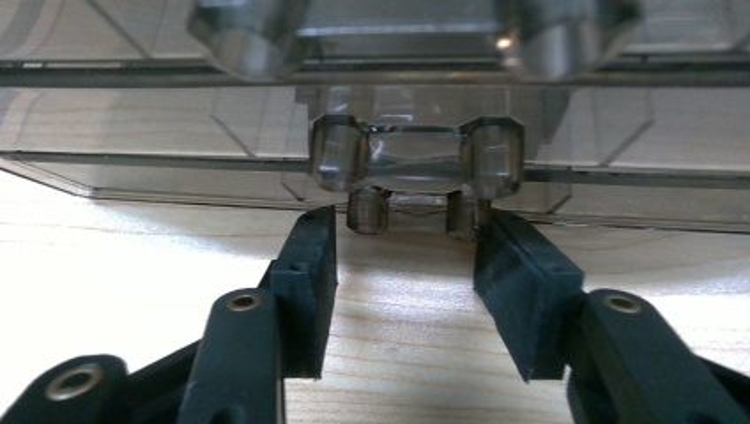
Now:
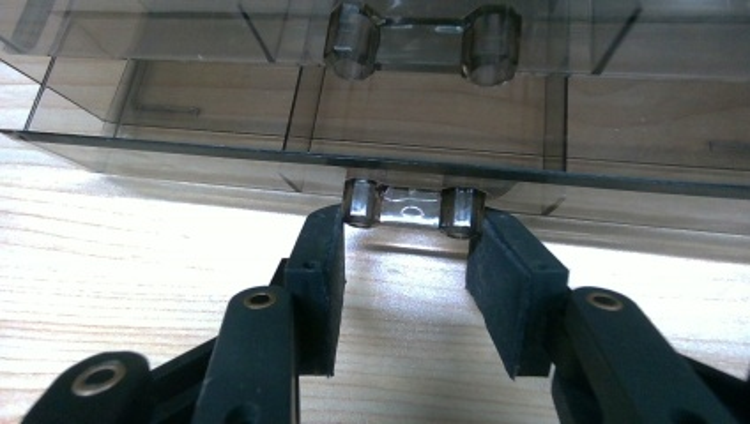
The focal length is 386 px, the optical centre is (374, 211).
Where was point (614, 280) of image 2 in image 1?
hidden
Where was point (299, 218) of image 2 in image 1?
hidden
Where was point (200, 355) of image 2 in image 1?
on the gripper
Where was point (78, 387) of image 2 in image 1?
on the gripper
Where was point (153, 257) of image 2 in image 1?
[137, 342]
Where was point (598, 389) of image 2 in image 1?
on the gripper
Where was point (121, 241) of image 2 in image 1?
[102, 325]
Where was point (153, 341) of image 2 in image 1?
out of view
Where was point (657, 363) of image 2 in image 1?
on the gripper
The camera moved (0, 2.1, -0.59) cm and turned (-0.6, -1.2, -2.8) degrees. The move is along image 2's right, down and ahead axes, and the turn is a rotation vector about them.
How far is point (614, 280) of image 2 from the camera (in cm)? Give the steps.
Match in image 1: hidden, so can't triangulate
Estimated depth ~ 10.4 cm
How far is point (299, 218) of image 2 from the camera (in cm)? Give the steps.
Match in image 1: hidden, so can't triangulate
Estimated depth ~ 11.7 cm
